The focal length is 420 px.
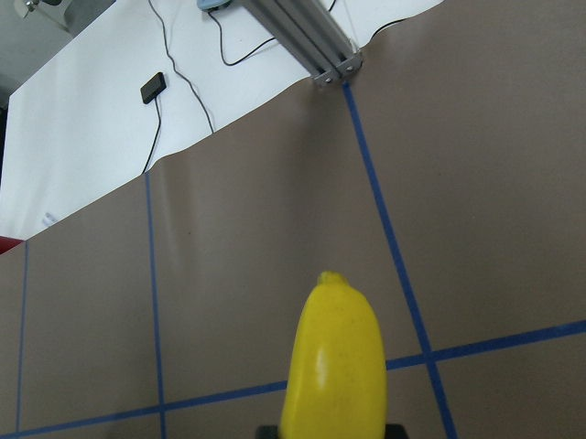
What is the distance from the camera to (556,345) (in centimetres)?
37.8

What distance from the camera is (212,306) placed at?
605 millimetres

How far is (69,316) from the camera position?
78.7cm

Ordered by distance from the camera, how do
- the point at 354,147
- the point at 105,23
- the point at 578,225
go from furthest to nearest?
the point at 105,23 > the point at 354,147 > the point at 578,225

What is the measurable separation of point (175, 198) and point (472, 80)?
47.5 cm

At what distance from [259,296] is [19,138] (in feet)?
3.89

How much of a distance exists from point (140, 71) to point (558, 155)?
3.113 ft

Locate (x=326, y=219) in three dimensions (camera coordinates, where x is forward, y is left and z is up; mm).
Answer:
(537, -42, -2)

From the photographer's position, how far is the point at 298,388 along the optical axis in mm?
151

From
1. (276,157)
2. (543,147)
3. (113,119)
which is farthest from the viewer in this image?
(113,119)

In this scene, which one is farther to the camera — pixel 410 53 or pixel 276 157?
pixel 276 157

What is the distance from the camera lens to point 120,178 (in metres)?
0.99

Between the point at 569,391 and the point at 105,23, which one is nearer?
the point at 569,391

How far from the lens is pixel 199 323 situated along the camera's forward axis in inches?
24.07

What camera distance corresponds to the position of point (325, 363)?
15.1cm

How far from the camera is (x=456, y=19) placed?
0.50 metres

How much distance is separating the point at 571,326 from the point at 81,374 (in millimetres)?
733

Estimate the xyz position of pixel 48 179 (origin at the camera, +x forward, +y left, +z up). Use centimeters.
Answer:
(117.6, 68.4, 10.7)

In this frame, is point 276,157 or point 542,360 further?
point 276,157

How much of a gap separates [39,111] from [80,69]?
212mm

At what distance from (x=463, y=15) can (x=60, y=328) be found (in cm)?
83.6

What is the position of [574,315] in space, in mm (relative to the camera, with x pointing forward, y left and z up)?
(376, -251, -87)

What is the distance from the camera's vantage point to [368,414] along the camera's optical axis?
0.475ft
